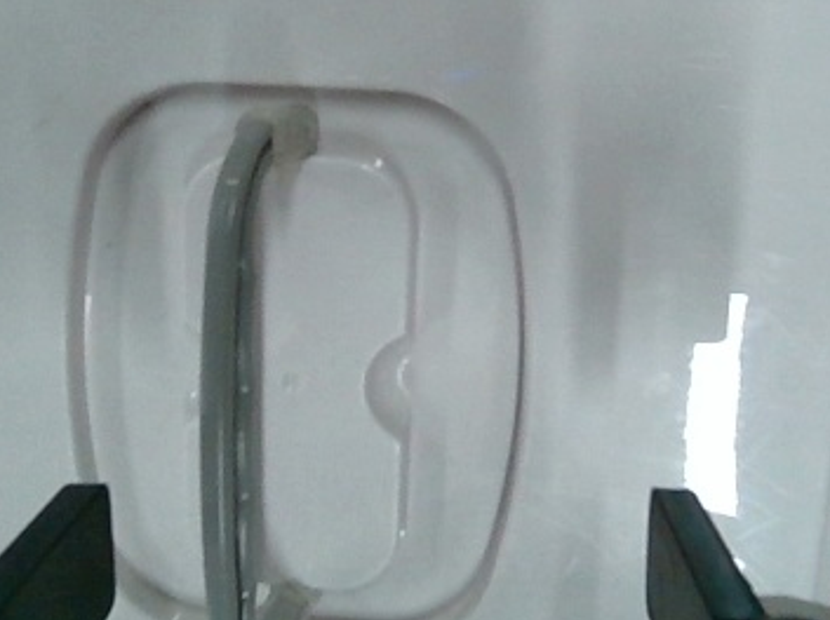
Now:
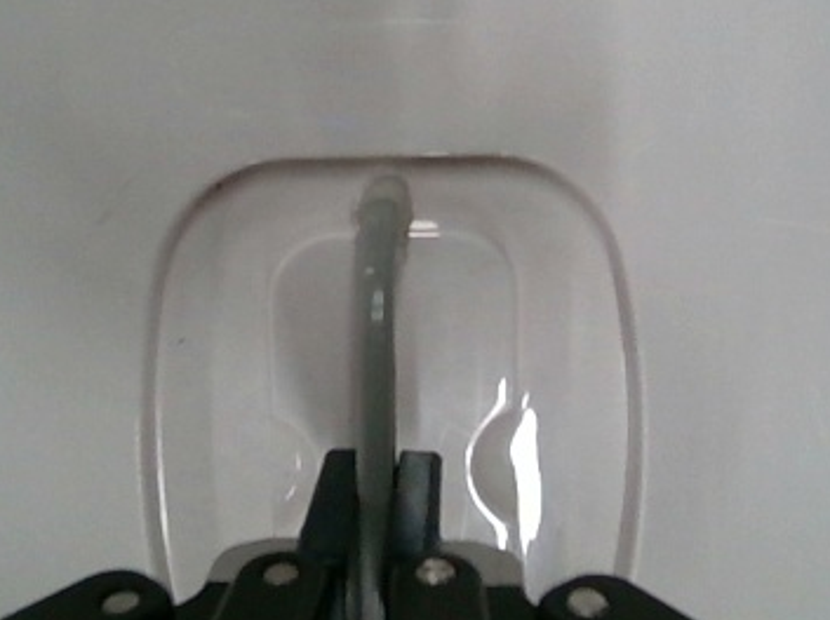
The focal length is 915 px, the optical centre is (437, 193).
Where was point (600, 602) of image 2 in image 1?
on the gripper
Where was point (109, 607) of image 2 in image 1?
on the gripper
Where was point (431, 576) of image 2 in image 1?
on the gripper
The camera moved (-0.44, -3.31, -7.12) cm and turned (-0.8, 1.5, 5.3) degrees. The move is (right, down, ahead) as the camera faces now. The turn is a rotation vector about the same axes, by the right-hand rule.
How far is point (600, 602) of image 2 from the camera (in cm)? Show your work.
In image 1: it moves with the camera, so can't triangulate
Depth ≈ 11.0 cm
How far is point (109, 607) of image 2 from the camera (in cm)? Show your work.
In image 1: it moves with the camera, so can't triangulate
Depth ≈ 11.0 cm
